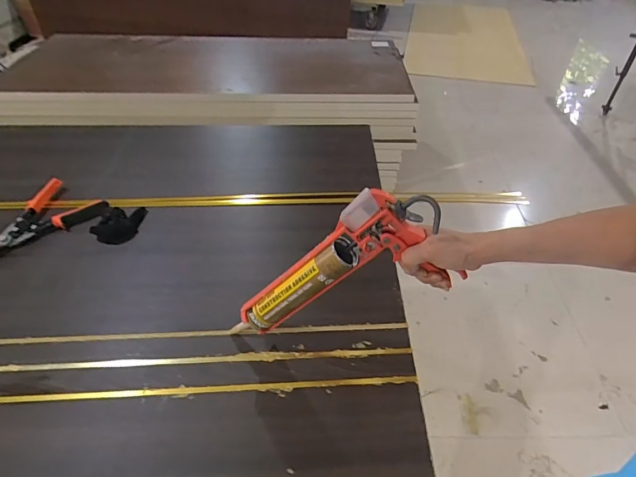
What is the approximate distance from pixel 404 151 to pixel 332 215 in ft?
4.795

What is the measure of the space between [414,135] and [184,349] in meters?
1.840

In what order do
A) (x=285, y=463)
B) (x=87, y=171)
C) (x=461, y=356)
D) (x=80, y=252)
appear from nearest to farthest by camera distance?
(x=285, y=463) → (x=80, y=252) → (x=87, y=171) → (x=461, y=356)

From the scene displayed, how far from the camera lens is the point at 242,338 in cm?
67.0

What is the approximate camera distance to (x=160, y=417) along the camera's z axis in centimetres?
58.6

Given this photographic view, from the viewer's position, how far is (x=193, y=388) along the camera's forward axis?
617 mm

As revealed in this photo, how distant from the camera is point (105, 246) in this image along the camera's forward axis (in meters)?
0.845

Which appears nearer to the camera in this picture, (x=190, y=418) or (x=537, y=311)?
(x=190, y=418)

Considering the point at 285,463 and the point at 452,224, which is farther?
the point at 452,224

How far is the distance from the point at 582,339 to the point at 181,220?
167.9 centimetres

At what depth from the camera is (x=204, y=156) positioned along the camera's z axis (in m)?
1.098

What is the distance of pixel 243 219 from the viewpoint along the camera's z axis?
890 mm

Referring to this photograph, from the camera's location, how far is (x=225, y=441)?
0.559 meters

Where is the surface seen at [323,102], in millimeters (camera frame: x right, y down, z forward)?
(38, -703, 2017)

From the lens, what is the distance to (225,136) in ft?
3.699

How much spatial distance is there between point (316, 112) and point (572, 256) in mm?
1781

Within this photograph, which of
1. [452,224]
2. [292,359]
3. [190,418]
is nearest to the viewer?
[190,418]

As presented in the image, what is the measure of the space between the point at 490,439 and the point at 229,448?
1.141 metres

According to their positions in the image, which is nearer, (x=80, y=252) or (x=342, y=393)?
(x=342, y=393)

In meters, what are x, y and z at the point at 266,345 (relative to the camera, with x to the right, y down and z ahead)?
(-0.084, 0.182, 0.665)

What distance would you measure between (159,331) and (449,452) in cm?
109.2

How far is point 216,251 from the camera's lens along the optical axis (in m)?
0.825

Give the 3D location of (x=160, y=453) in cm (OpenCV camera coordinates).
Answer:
(-21.1, 29.4, 54.8)
